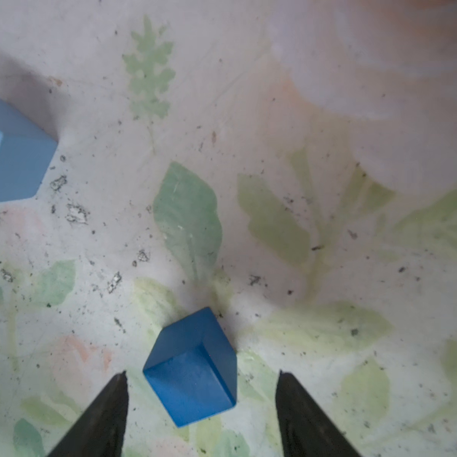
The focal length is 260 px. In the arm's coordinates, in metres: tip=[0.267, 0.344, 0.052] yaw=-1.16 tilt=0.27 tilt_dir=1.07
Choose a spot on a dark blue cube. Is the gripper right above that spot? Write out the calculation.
Dark blue cube: at (191, 368)
Spot straight below the gripper: (203, 369)
Gap right in the picture ≈ -0.005 m
Gap up in the picture ≈ 0.001 m
Picture right, in the arm's axes = (cos(yaw), sin(yaw)) = (cos(-1.16), sin(-1.16)) = (0.399, -0.917)
Picture up, in the arm's axes = (-sin(yaw), cos(yaw)) = (0.917, 0.399)
Move = gap right × picture right + gap up × picture up = -0.005 × (0.399, -0.917) + 0.001 × (0.917, 0.399) = (-0.001, 0.005) m
Goal = tip + move = (0.267, 0.344) + (-0.001, 0.005) = (0.266, 0.349) m
Distance to move = √((-0.001)² + 0.005²) = 0.005 m
Lined up (within 0.02 m)? 0.005 < 0.02, so yes
